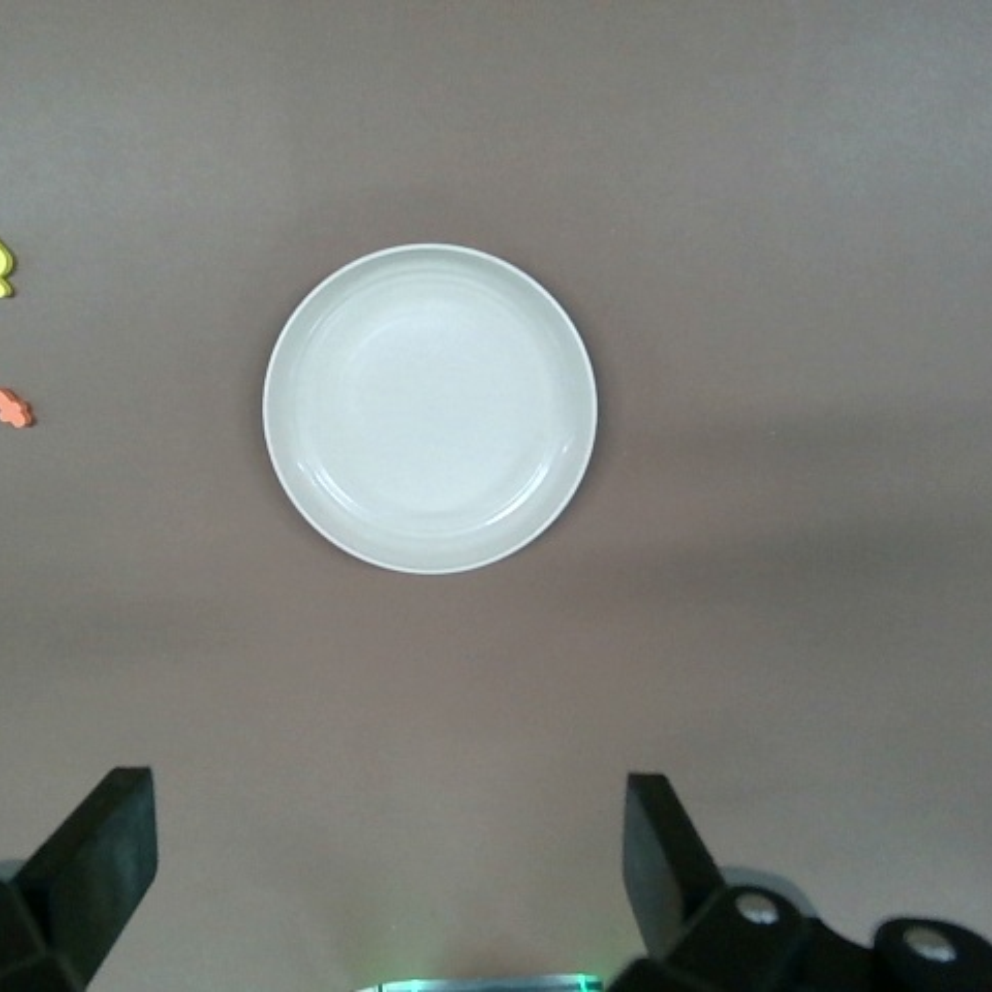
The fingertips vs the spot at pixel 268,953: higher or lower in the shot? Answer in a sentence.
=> In the shot, the fingertips appear higher than the spot at pixel 268,953.
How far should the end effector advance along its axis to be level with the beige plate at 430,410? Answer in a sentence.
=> The fingertips would come level with the beige plate at 430,410 after a forward move of 34.2 centimeters.
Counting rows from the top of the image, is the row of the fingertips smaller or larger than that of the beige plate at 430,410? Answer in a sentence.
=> The row number is larger for the fingertips.
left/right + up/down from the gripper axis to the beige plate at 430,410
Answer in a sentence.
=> To center the beige plate at 430,410 on the tool axis, the gripper moves 0.2 centimeters right and 7.6 centimeters up.
